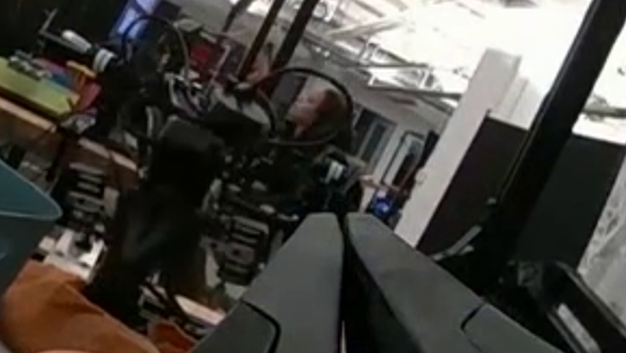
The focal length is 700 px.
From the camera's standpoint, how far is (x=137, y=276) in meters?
0.752

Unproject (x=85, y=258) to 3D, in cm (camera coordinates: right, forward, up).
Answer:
(-27.4, 84.1, -9.8)

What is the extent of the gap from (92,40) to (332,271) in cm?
359.2

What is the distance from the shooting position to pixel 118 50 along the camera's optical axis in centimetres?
321.0

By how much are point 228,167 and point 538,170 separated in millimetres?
387

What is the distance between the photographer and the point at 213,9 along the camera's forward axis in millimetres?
5043

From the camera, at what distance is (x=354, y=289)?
90 millimetres

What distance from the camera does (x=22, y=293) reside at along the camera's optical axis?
2.090 feet

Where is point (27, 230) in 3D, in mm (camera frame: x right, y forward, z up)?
(-224, 542, -42)

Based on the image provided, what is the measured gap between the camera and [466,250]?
2.722ft

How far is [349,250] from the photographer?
0.092 meters

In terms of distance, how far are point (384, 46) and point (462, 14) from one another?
602 millimetres

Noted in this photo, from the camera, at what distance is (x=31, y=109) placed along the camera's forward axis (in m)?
1.943

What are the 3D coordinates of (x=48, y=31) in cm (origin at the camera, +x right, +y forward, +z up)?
(-130.7, 336.7, 71.7)

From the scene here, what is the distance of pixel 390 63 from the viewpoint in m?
5.196
